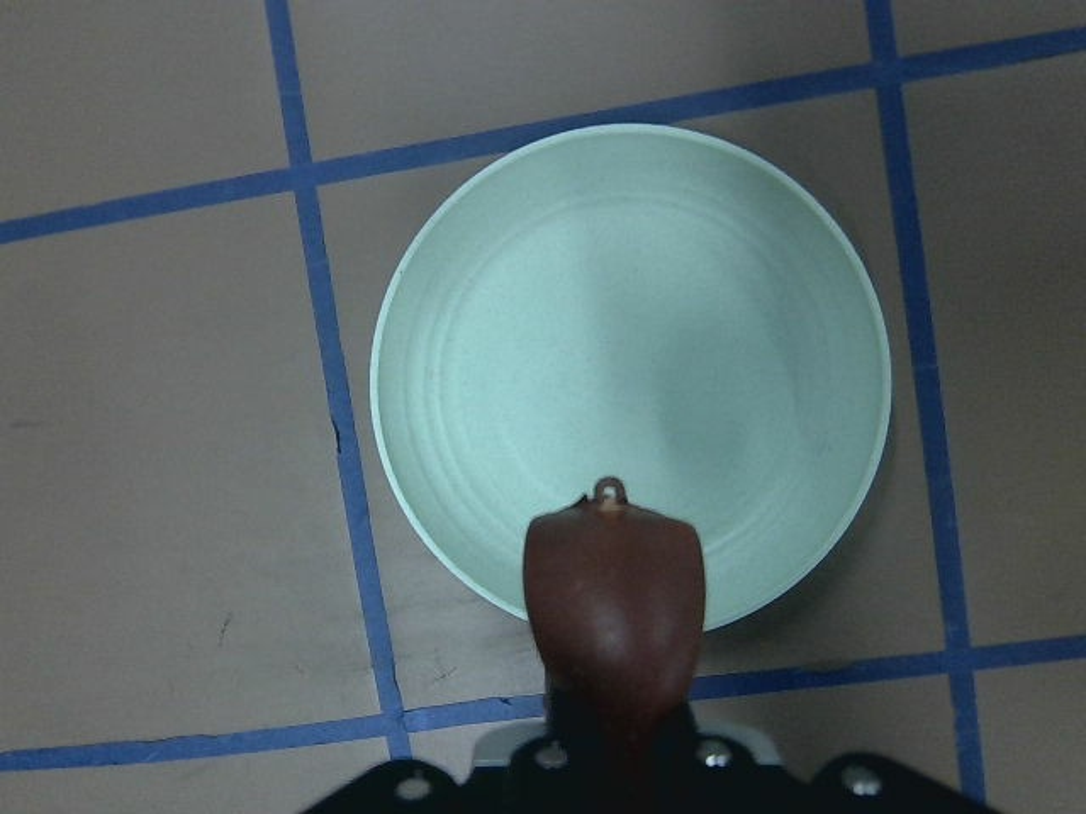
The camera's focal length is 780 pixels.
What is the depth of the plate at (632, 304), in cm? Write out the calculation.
Real size: about 19.9 cm
Edges: (373, 357), (889, 390)
Apparent size = sqrt((889 - 373)^2 + (390 - 357)^2) = 517 px
Distance = focal length * real size / apparent size = 780 * 19.9 / 517 = 30.0 cm
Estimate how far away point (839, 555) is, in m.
0.326
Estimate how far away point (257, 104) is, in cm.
33.4
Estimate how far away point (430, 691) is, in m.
0.346
